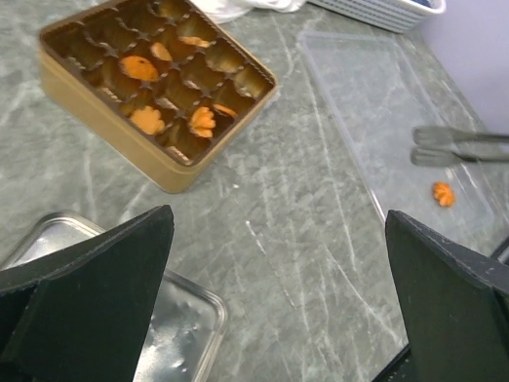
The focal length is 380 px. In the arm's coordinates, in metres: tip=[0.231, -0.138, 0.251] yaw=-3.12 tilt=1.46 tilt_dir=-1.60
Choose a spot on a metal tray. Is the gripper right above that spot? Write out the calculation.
Metal tray: at (184, 334)
Where the gripper would land: (155, 322)
Offset right in the picture ≈ 0.027 m
Offset up in the picture ≈ -0.008 m
Picture right, in the arm's axes = (cos(yaw), sin(yaw)) = (cos(-3.12), sin(-3.12)) = (-1.000, -0.022)
Picture up, in the arm's axes = (-sin(yaw), cos(yaw)) = (0.022, -1.000)
Move = offset right × picture right + offset up × picture up = 0.027 × (-1.000, -0.022) + (-0.008) × (0.022, -1.000) = (-0.027, 0.007) m
Goal = tip + move = (0.231, -0.138) + (-0.027, 0.007) = (0.204, -0.131) m
Distance to move = √((-0.027)² + 0.007²) = 0.028 m
Lined up (within 0.02 m)? 0.028 ≥ 0.02, so no
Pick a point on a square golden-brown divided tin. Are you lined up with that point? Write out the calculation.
Square golden-brown divided tin: at (139, 64)
Where the gripper would land: (155, 322)
Offset right in the picture ≈ -0.074 m
Offset up in the picture ≈ 0.236 m
Picture right, in the arm's axes = (cos(yaw), sin(yaw)) = (cos(-3.12), sin(-3.12)) = (-1.000, -0.022)
Picture up, in the arm's axes = (-sin(yaw), cos(yaw)) = (0.022, -1.000)
Move = offset right × picture right + offset up × picture up = -0.074 × (-1.000, -0.022) + 0.236 × (0.022, -1.000) = (0.079, -0.234) m
Goal = tip + move = (0.231, -0.138) + (0.079, -0.234) = (0.310, -0.372) m
Distance to move = √(0.079² + (-0.234)²) = 0.247 m
Lined up (within 0.02 m)? 0.247 ≥ 0.02, so no
